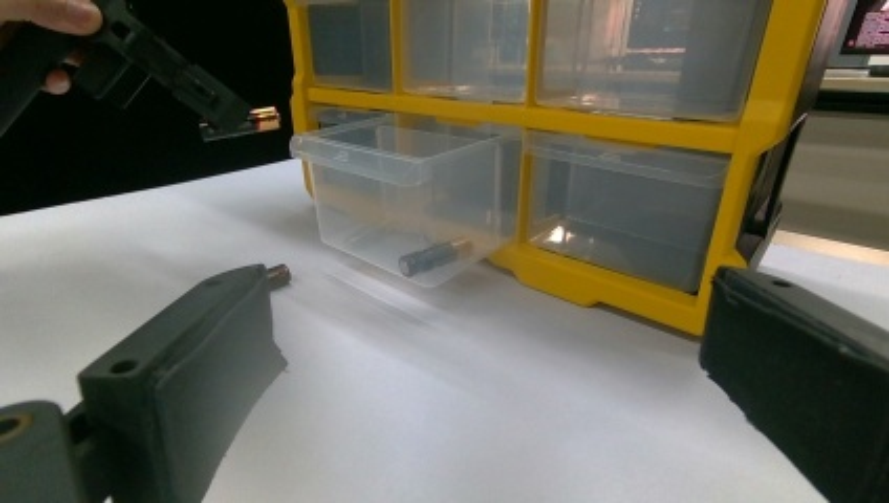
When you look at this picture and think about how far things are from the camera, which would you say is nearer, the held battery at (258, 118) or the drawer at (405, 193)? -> The drawer is closer to the camera.
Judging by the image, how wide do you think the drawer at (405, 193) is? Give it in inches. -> I'd estimate 5.5 in.
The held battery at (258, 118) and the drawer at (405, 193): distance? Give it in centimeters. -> Looks like 12.3 cm.
